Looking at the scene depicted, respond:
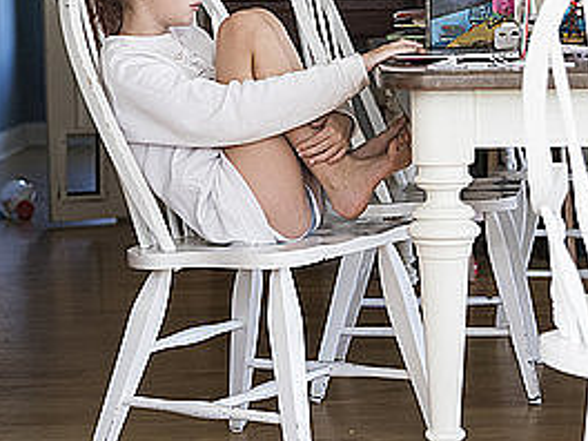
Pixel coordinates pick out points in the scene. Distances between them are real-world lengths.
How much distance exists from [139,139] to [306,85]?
13.5 inches

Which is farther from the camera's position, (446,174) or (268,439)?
(268,439)

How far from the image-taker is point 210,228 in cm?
280

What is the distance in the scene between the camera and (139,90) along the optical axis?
2778 millimetres

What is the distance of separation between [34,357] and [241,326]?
0.98 metres

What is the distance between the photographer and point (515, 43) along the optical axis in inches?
108

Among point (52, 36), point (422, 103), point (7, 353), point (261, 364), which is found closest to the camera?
point (422, 103)

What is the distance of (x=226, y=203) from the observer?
2787mm

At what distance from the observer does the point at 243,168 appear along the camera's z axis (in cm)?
280

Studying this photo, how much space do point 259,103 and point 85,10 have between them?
1.23 feet

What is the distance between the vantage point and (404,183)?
3677 millimetres

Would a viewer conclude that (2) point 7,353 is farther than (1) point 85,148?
No

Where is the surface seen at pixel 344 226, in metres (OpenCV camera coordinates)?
(0.09, 0.01, 2.96)

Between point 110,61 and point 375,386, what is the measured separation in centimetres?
105

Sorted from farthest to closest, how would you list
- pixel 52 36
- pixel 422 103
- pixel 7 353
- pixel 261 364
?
pixel 52 36 → pixel 7 353 → pixel 261 364 → pixel 422 103

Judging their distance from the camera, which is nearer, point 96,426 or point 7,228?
point 96,426

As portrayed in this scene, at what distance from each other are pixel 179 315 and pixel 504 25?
70.3 inches

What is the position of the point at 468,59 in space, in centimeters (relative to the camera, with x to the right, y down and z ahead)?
(26, -24, 255)

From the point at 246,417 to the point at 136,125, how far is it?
1.67 ft

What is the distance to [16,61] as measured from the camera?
9.01 m

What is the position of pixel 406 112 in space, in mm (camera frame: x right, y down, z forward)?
(184, -177, 2782)

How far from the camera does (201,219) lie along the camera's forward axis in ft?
9.20

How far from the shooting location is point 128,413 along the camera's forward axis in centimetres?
310
